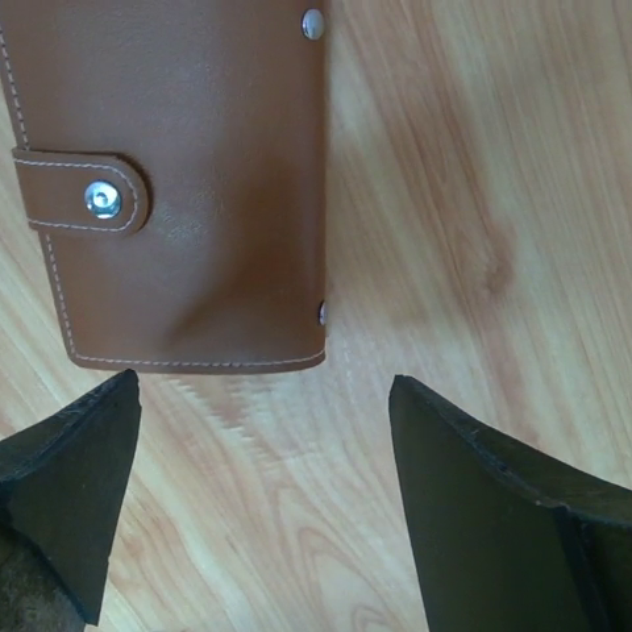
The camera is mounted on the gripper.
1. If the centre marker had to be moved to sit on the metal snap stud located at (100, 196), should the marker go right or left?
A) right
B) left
B)
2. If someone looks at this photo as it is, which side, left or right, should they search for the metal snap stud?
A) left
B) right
A)
